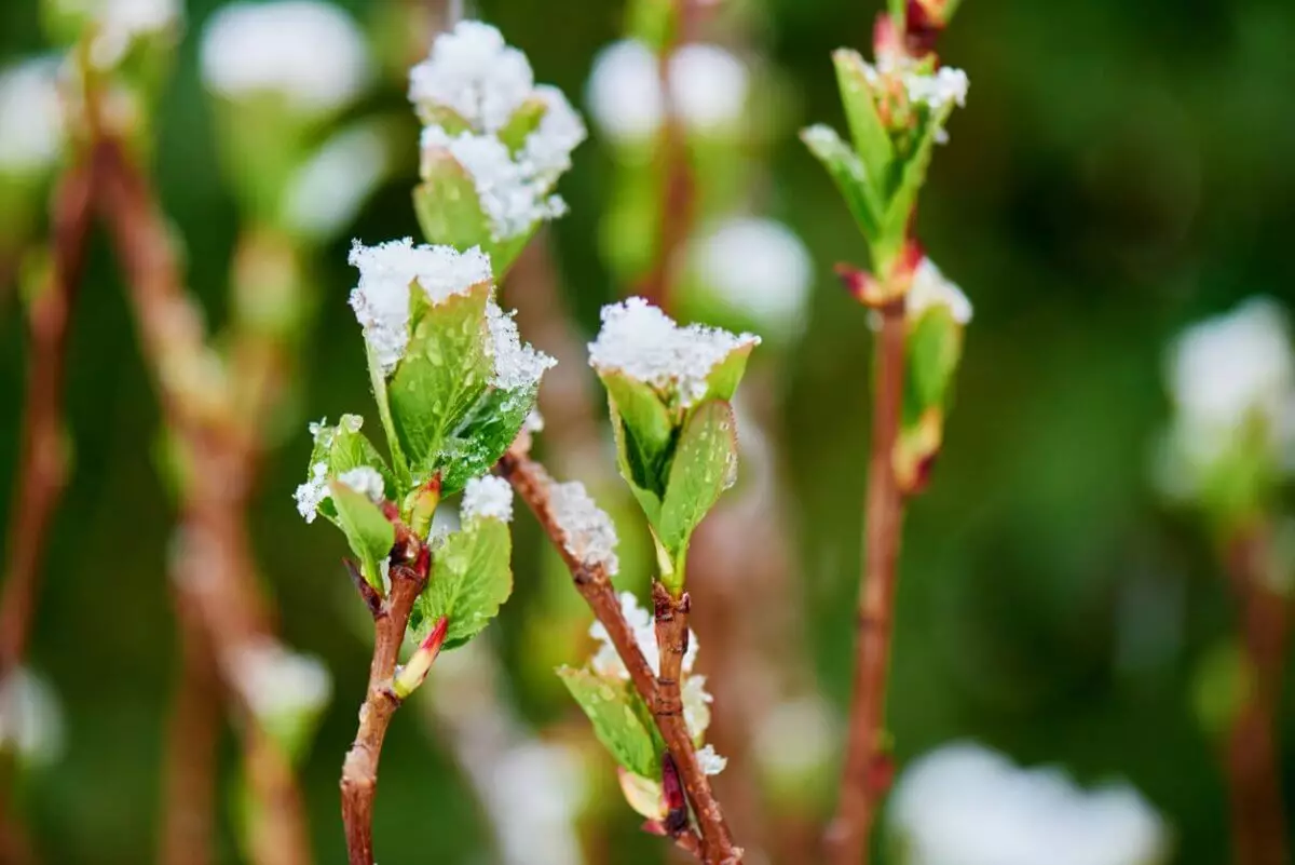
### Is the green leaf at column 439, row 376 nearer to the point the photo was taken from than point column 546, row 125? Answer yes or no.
yes

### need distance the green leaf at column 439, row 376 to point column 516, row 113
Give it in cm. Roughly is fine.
5cm

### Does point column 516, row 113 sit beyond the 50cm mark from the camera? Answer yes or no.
no

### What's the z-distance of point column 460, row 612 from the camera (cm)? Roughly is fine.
20cm

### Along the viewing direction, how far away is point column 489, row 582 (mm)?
202mm

